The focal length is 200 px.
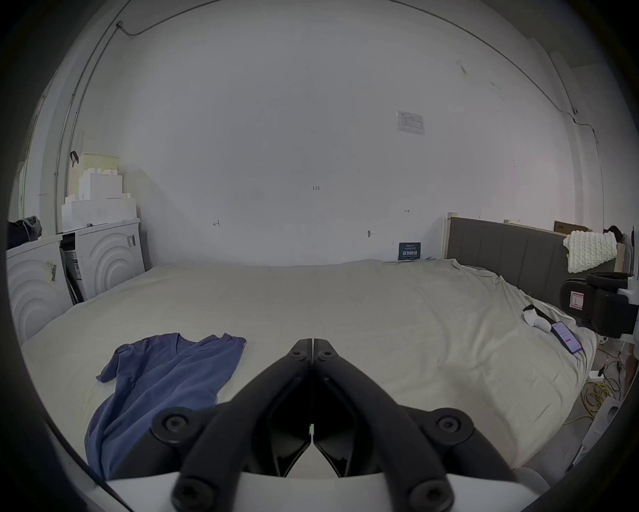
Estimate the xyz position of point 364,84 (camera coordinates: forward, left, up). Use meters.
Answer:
(1.010, -0.317, 1.159)

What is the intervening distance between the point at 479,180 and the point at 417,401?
5.556 feet

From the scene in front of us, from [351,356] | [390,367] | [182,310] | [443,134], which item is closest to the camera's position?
[390,367]

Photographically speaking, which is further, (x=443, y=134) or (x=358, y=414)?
(x=443, y=134)

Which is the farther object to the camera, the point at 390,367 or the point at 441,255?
the point at 441,255

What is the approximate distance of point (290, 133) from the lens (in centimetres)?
107.0

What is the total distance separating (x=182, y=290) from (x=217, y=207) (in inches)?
24.22

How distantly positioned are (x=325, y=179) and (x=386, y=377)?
1.08 m

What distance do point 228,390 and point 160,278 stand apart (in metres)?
0.86

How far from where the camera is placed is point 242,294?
29.14 inches

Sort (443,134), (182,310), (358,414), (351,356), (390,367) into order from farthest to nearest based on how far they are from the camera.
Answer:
(443,134), (182,310), (351,356), (390,367), (358,414)

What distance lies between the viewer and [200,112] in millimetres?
961

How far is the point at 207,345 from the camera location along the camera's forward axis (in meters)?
0.40

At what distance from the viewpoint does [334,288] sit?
821 mm

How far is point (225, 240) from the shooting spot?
1184mm

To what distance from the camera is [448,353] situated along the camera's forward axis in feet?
1.29

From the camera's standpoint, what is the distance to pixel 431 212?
1.25 meters

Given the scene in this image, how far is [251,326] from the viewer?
53.1 cm

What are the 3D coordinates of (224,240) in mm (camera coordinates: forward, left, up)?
(1183, 607, 95)

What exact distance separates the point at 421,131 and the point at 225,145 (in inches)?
52.15

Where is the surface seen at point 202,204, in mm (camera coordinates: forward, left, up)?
(1120, 756, 329)

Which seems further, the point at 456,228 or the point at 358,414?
the point at 456,228

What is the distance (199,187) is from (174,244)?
44.4 centimetres
